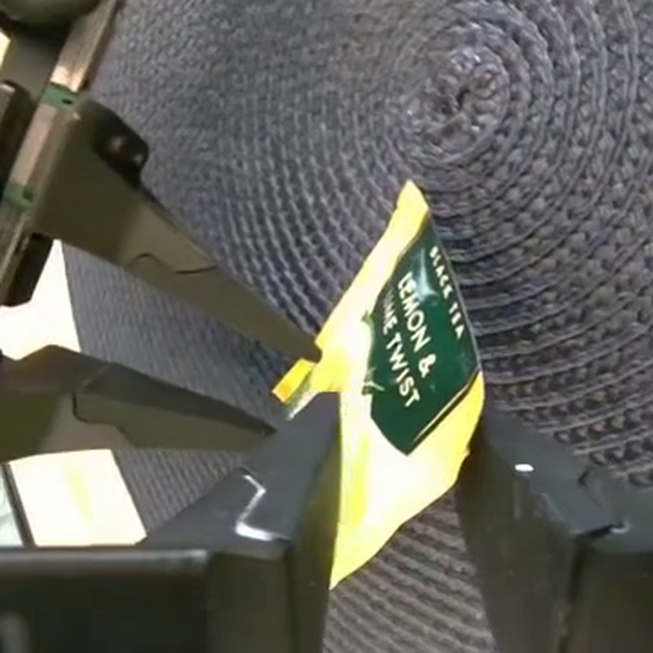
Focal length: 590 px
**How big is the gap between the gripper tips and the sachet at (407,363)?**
0.012 m

